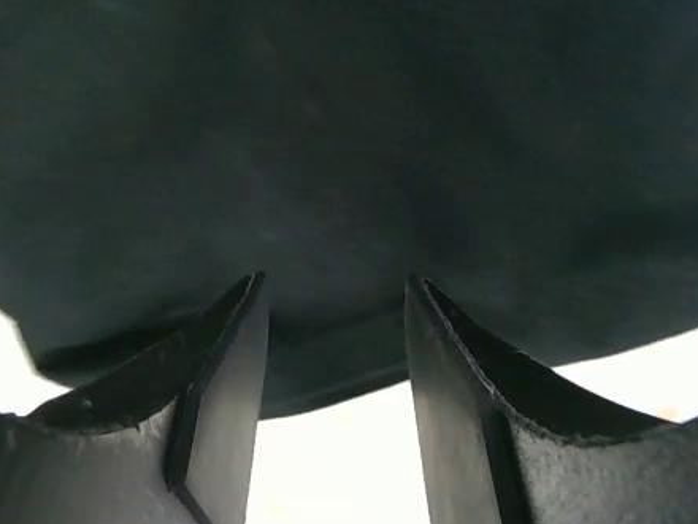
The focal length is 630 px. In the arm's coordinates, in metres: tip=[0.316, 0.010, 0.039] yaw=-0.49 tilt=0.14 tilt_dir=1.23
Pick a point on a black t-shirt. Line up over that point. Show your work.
Black t-shirt: at (145, 62)
Spot straight below the gripper: (336, 222)
Gap right in the picture ≈ -0.037 m
Gap up in the picture ≈ 0.053 m
Picture right, in the arm's axes = (cos(yaw), sin(yaw)) = (cos(-0.49), sin(-0.49)) = (0.882, -0.471)
Picture up, in the arm's axes = (-sin(yaw), cos(yaw)) = (0.471, 0.882)
Move = gap right × picture right + gap up × picture up = -0.037 × (0.882, -0.471) + 0.053 × (0.471, 0.882) = (-0.008, 0.064) m
Goal = tip + move = (0.316, 0.010) + (-0.008, 0.064) = (0.308, 0.074) m
Length of the move = √((-0.008)² + 0.064²) = 0.064 m
Lined up before moving (within 0.02 m)? 0.064 ≥ 0.02, so no
